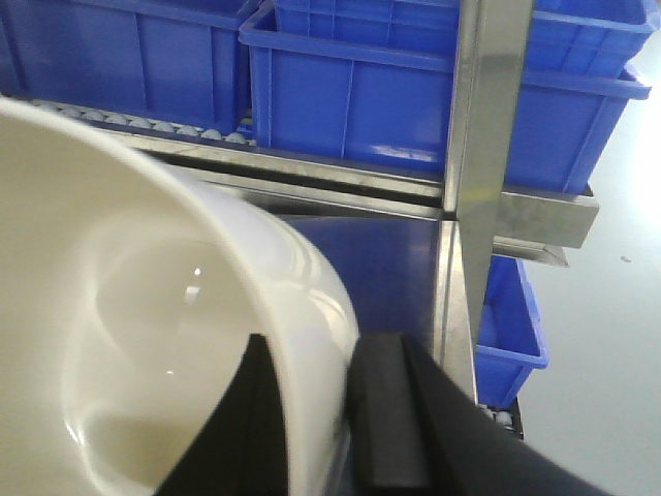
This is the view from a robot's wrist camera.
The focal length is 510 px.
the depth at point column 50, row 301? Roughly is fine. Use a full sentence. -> Point column 50, row 301 lies at roughly 155 millimeters from the camera.
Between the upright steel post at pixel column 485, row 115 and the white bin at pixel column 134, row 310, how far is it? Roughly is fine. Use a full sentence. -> The Euclidean distance from the white bin at pixel column 134, row 310 to the upright steel post at pixel column 485, row 115 measures 467 millimeters.
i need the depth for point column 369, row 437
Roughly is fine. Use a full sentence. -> The depth at point column 369, row 437 is 86 millimeters.
